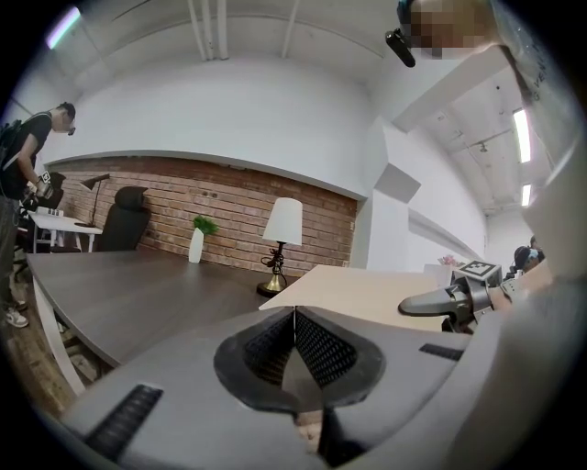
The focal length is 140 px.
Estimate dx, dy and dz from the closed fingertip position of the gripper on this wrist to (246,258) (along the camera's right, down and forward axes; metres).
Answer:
(-0.336, 0.103, 0.777)

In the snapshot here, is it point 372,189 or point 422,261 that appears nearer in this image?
point 372,189

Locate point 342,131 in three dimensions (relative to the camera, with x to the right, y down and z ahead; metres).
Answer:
(0.405, -0.889, 0.993)

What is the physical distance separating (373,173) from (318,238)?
65.9cm

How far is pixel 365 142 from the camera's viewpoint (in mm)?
1042

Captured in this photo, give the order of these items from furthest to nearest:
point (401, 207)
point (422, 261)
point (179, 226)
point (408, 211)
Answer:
point (422, 261) → point (408, 211) → point (401, 207) → point (179, 226)

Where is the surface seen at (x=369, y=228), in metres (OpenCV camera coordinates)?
(0.526, -0.049, 0.919)

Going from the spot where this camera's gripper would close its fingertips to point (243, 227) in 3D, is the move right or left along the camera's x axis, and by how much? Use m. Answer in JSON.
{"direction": "left", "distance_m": 0.358}

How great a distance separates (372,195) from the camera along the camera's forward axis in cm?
92.5

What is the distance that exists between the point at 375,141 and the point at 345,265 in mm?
1059

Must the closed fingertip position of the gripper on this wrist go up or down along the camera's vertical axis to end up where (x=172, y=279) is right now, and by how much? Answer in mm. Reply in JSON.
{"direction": "down", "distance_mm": 114}

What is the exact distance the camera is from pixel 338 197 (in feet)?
3.530

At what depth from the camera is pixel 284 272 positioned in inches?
36.83

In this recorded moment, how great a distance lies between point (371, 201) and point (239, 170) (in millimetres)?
994

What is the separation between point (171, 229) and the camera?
0.783 meters

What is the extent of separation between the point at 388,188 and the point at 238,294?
46.97 inches

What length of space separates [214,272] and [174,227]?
51.0 cm

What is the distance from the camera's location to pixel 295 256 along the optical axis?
963 mm

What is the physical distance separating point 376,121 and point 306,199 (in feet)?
3.212

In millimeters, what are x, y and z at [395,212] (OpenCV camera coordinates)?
(803, -181, 960)

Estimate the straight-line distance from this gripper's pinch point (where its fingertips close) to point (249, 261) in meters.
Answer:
0.850

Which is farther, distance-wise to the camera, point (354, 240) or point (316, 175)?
point (354, 240)

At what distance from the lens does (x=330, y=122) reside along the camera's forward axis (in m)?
0.976

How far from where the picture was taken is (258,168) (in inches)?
34.58

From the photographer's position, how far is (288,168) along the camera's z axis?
85.9 cm

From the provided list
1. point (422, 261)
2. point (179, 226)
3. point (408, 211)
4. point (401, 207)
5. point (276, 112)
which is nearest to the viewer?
point (179, 226)

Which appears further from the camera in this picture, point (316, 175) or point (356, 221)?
point (356, 221)
